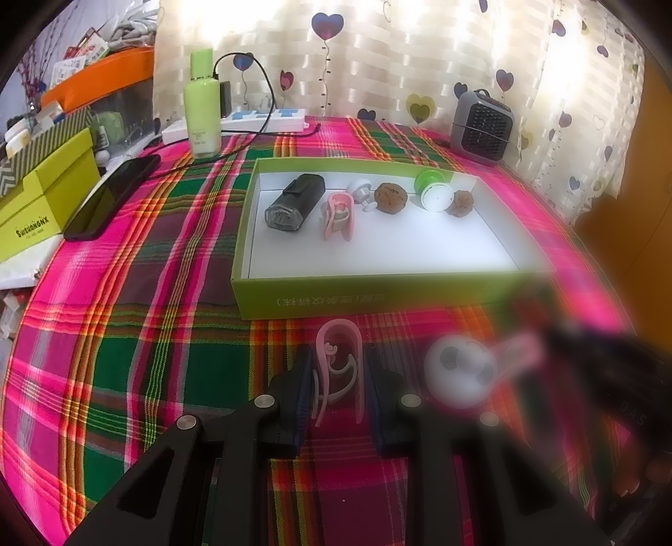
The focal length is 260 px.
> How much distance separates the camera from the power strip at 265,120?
Somewhere near 13.2 inches.
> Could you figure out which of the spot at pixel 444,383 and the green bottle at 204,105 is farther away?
Farther: the green bottle at 204,105
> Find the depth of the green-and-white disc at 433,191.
The green-and-white disc at 433,191 sits about 8.7 inches away.
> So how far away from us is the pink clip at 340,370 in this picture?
4.8 inches, roughly.
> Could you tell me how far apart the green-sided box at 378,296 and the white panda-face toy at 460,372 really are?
My estimate is 2.4 inches.
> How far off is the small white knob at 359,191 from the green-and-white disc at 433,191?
Around 2.8 inches.
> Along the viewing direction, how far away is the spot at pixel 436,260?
It's 7.7 inches away.
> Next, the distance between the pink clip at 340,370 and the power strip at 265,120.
Best guess: 15.2 inches.
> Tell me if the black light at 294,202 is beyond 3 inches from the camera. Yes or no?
yes
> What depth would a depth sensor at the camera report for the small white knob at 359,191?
It's about 8.5 inches away.
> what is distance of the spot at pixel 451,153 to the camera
About 15.7 inches from the camera.
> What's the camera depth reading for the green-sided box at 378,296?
Approximately 5.6 inches.
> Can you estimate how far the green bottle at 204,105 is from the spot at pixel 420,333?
About 13.3 inches apart.
